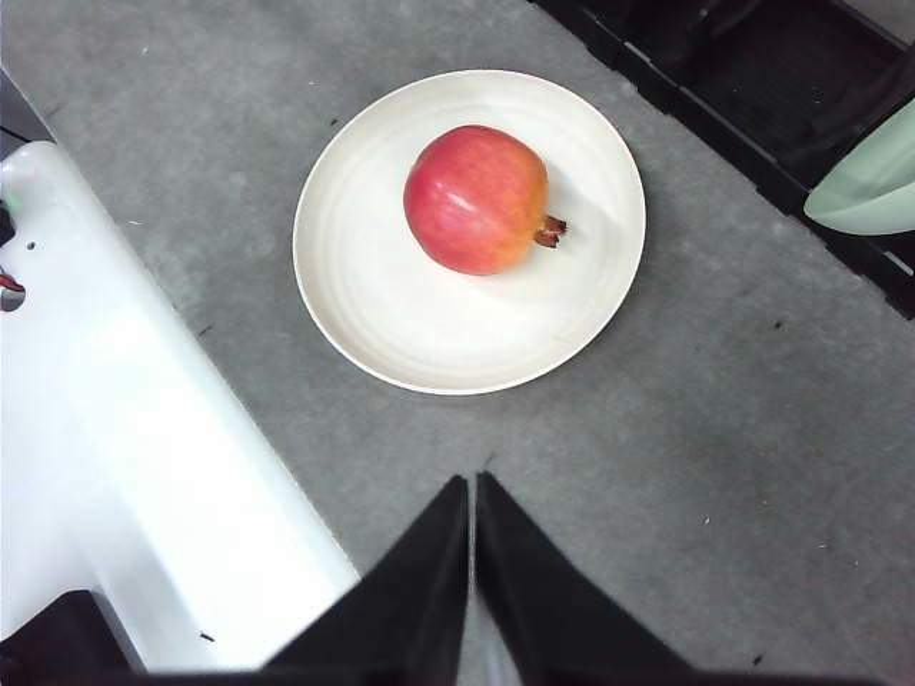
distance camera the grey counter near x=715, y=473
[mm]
333 millimetres.

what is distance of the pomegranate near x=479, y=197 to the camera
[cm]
31 centimetres.

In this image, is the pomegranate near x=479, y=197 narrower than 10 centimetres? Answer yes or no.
Yes.

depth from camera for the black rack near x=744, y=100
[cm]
39 centimetres.

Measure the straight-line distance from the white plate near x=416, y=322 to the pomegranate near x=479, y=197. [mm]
93 millimetres.

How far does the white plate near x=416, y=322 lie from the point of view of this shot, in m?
0.38 metres.

